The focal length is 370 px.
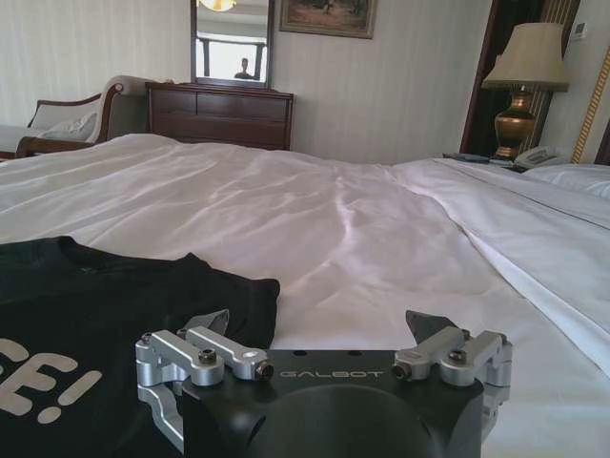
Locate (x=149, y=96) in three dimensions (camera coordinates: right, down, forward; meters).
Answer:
(-1.194, -1.067, 2.940)

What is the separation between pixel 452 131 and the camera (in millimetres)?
3402

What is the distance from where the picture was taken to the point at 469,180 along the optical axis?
96.1 cm

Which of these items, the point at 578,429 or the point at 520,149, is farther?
the point at 520,149

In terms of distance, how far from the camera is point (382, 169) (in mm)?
1437

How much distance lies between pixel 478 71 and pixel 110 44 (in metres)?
3.188

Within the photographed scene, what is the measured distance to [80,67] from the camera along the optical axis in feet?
10.851

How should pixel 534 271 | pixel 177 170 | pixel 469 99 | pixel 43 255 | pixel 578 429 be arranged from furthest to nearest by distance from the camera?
1. pixel 469 99
2. pixel 177 170
3. pixel 534 271
4. pixel 43 255
5. pixel 578 429

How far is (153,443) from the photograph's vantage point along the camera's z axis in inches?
9.87

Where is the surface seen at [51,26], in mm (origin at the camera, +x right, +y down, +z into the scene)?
(-2141, -1774, 3202)

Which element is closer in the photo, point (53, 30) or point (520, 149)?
point (520, 149)

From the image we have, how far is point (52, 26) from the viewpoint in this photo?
320.2 centimetres

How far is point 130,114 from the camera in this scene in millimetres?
2998

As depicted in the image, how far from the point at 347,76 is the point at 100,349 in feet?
11.027

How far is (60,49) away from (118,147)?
9.250 feet

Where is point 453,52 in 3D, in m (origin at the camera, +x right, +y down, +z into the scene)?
(1.310, -1.539, 3.194)

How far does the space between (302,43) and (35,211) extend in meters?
3.067

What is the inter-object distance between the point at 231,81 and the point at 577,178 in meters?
2.779

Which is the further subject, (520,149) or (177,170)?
(520,149)

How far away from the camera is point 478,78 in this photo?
314.4 centimetres

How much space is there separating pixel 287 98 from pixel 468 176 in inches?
82.73

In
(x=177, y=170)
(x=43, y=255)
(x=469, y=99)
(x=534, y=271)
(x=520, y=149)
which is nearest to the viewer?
(x=43, y=255)

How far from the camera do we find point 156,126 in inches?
118.37
